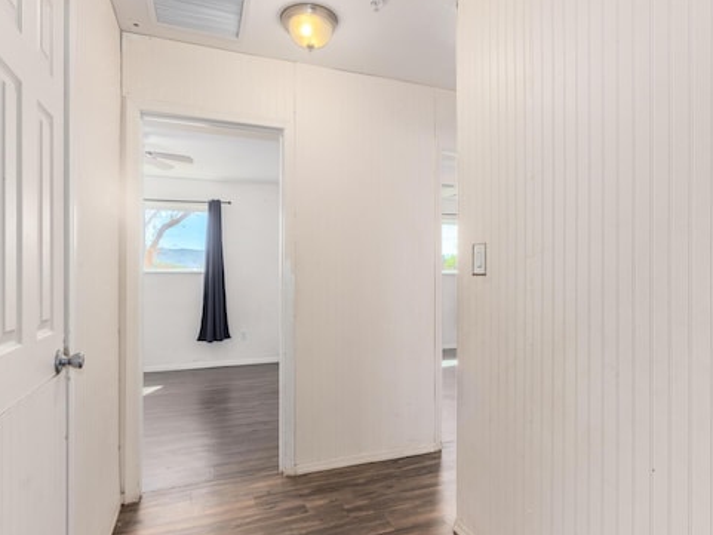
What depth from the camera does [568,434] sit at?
1449 millimetres

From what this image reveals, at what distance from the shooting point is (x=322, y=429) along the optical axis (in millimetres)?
2755

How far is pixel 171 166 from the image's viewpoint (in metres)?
4.69

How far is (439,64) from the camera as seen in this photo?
8.91ft

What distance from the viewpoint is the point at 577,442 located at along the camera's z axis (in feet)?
4.64

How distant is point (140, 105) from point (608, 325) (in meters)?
2.55

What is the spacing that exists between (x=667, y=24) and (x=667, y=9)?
4 cm

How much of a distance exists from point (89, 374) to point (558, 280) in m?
1.81

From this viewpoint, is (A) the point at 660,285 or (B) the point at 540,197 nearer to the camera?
(A) the point at 660,285

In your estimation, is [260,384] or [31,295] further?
[260,384]

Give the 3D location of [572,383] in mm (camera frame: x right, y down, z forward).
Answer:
(742, 395, 1434)

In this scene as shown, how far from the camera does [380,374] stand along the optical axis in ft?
9.51

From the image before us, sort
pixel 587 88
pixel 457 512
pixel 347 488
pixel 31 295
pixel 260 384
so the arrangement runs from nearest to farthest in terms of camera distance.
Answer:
pixel 31 295 < pixel 587 88 < pixel 457 512 < pixel 347 488 < pixel 260 384

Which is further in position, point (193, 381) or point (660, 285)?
point (193, 381)

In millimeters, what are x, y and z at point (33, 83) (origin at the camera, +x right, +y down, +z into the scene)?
(-845, -483, 1139)

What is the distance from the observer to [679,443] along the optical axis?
109 cm

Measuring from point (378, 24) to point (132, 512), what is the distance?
2.91m

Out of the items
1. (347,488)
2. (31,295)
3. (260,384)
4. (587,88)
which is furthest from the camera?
(260,384)

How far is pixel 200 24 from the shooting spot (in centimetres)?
231

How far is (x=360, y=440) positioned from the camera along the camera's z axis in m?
2.84

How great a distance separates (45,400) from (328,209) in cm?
186

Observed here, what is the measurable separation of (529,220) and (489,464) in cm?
108

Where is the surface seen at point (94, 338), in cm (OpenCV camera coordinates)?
(-106, 29, 177)
